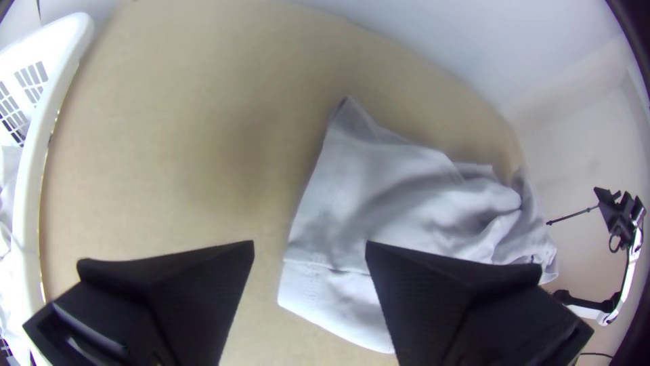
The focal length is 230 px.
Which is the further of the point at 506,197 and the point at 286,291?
the point at 506,197

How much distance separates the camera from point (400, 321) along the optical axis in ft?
0.244

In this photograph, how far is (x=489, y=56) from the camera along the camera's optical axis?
358 mm

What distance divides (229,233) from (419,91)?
31.4 cm

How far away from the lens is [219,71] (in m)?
0.166

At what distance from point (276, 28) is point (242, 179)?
178 mm

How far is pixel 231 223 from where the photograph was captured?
141mm

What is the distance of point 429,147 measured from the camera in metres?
0.260

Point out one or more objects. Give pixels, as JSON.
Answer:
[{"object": "stitched hem", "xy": [326, 266]}]

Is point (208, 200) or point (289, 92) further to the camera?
point (289, 92)

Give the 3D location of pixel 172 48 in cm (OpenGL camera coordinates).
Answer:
(-11.9, 12.1, -15.2)

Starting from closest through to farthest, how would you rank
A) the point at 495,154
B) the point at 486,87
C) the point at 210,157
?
the point at 210,157
the point at 495,154
the point at 486,87

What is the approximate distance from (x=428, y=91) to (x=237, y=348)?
39.4 cm

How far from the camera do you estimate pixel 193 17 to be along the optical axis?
169 millimetres

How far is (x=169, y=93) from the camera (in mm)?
143

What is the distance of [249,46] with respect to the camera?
0.186m

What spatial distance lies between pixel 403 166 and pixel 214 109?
15.2cm

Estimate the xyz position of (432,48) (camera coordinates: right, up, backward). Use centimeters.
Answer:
(25.3, 28.4, -36.6)
